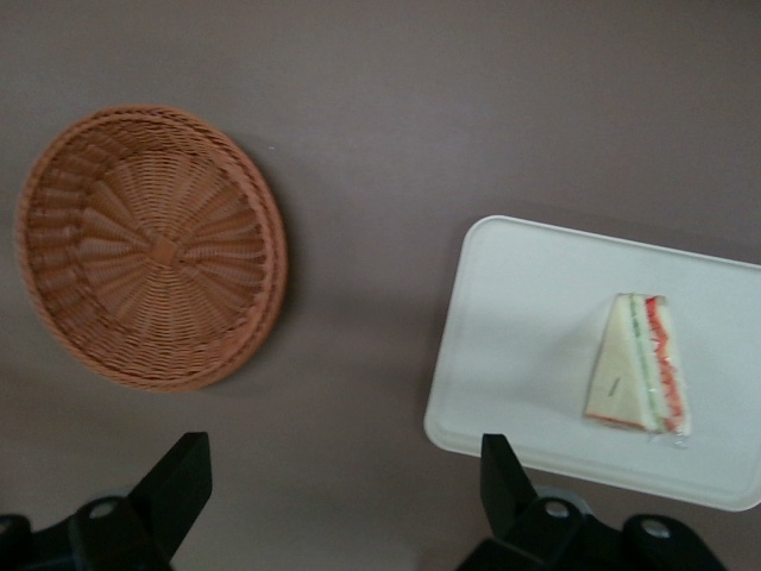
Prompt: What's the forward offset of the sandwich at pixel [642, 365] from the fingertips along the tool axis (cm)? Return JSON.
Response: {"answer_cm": 28.6}

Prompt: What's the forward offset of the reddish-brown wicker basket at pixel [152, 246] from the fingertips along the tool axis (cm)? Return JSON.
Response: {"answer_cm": 35.9}

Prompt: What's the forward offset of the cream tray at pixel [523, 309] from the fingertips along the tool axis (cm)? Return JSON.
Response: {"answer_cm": 33.2}

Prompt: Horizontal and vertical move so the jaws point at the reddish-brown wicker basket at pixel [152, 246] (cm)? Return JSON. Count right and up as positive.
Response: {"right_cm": -24.2, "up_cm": 4.3}

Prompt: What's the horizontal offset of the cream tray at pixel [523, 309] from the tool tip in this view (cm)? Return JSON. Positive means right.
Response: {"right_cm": 16.4}

